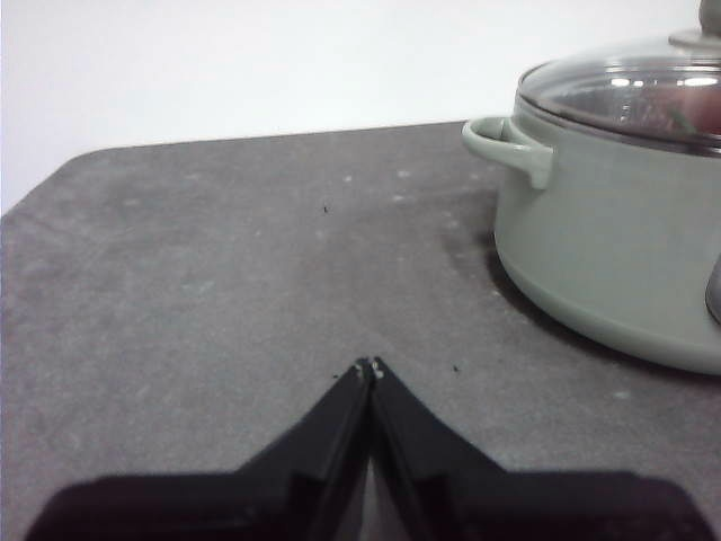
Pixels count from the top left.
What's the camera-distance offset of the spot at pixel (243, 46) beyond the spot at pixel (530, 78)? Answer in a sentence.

From the camera, the spot at pixel (243, 46) is more distant than the spot at pixel (530, 78) by 14 in.

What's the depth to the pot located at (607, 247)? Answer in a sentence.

From the lens, the pot located at (607, 247) is about 11 in away.

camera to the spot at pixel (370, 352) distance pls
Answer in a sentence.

From the lens, the spot at pixel (370, 352) is about 13 in away.

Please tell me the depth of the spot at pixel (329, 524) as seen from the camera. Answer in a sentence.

The distance between the camera and the spot at pixel (329, 524) comes out to 3 in.

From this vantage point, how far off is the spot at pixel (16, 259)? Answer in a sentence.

The distance from the camera to the spot at pixel (16, 259) is 18 in.

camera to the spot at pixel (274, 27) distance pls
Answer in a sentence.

The distance from the camera to the spot at pixel (274, 27) is 28 in.

